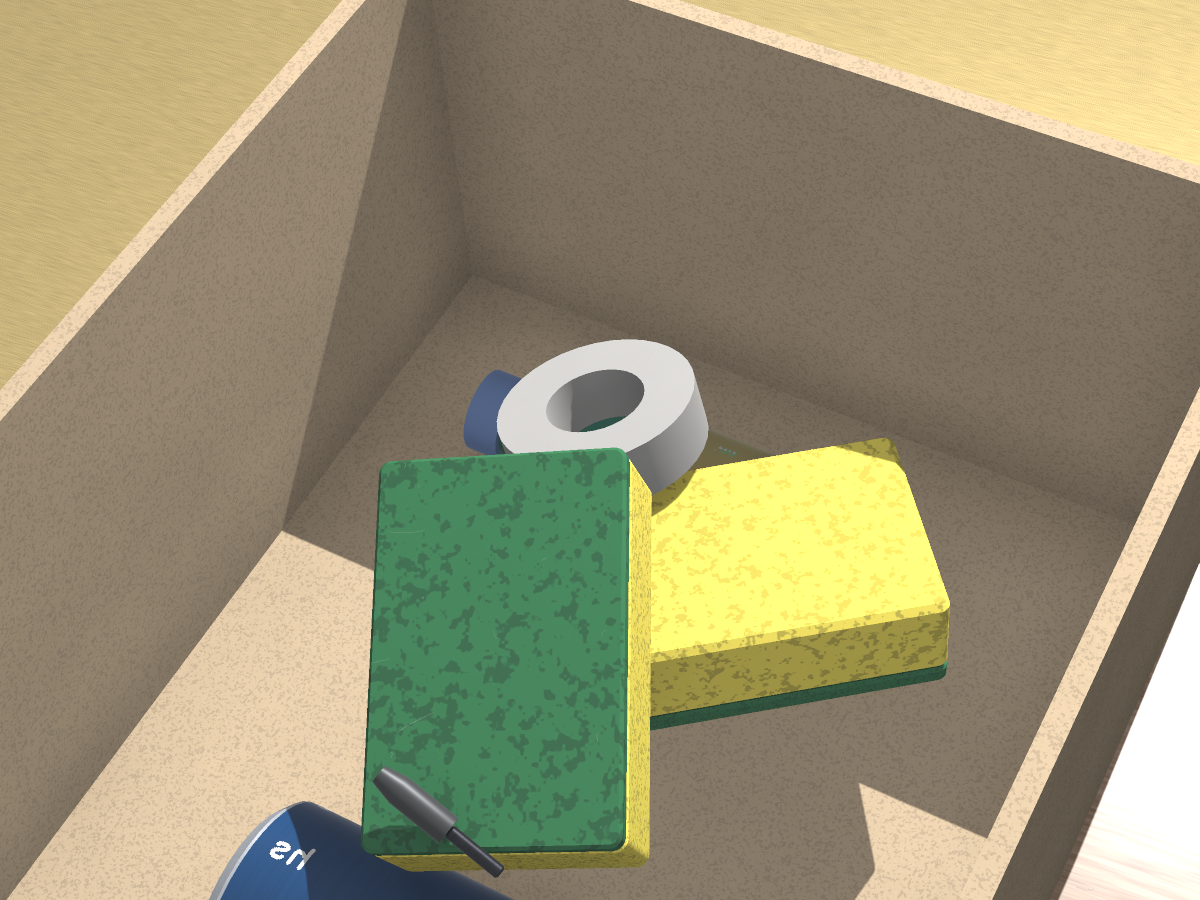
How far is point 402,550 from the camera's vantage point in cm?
61.0

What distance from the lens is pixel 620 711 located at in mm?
581

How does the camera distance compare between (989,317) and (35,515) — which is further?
(989,317)

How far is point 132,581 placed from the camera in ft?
2.247

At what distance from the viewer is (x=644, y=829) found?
1.962 ft

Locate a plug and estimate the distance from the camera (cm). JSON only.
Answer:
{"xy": [431, 816], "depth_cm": 57.3}

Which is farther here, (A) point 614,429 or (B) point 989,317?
(B) point 989,317

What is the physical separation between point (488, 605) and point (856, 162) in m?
0.195

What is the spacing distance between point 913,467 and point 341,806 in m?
0.236

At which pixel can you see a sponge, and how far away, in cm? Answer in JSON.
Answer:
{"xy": [513, 659], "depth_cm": 59.2}

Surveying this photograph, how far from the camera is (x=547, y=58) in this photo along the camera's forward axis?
28.31 inches

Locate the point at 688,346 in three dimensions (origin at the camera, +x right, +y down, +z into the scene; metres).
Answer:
(0.033, -0.039, 0.802)

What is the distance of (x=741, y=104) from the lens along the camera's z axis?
0.689 metres

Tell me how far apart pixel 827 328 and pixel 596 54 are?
0.420 feet

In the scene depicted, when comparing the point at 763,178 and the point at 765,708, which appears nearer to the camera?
the point at 765,708

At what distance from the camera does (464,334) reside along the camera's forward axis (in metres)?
0.818

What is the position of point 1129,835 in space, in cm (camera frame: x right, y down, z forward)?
(16.8, 12.2, 68.3)

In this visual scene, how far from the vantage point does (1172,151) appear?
1.874m

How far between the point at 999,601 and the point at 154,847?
293 mm
